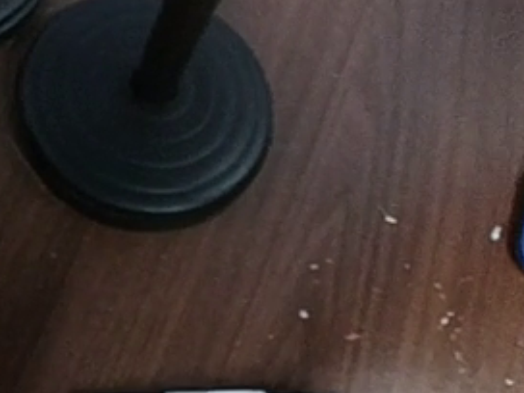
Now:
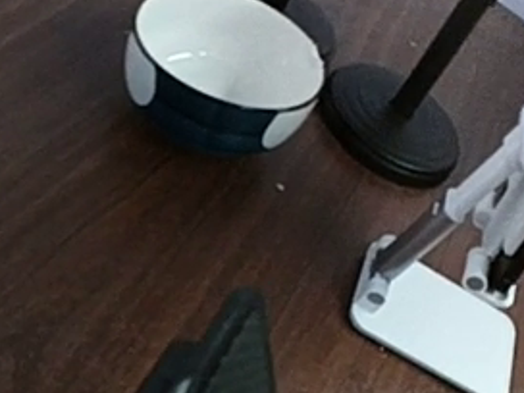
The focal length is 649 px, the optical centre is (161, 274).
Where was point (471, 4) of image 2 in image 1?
out of view
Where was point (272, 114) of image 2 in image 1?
out of view
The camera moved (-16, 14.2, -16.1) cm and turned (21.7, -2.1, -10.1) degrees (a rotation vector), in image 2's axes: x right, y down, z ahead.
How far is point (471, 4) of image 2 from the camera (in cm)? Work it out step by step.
In image 1: out of view, so can't triangulate
Depth by eye ≈ 34.7 cm
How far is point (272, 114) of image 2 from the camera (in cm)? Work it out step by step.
In image 1: out of view, so can't triangulate
Depth by eye ≈ 32.2 cm
